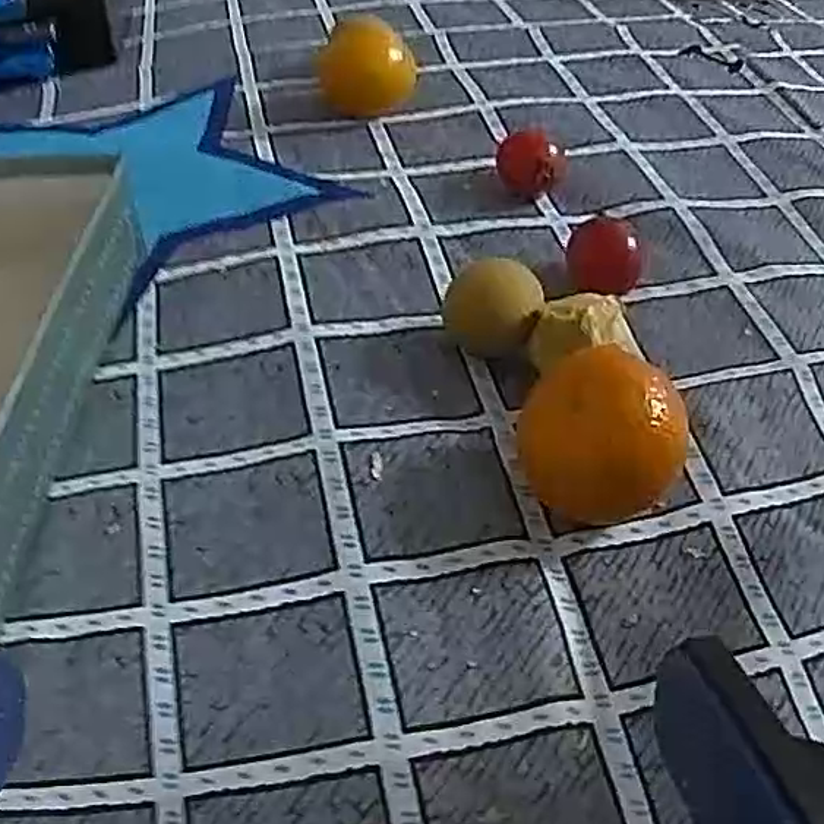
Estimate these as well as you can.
> Name the smaller of the two real objects: the yellow fruit at (362,68) or the small yellow-green fruit at (492,305).
The small yellow-green fruit
> With the small yellow-green fruit at (492,305) as the goal, is the required motion of the blue star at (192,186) to the left or to the right in the image?
Right
> Would a person carrying the yellow fruit at (362,68) over to the blue star have to move it toward the right or the left side of the photo?
Left
> Toward the yellow fruit at (362,68) in the image: is the small yellow-green fruit at (492,305) moved up or down?
Up
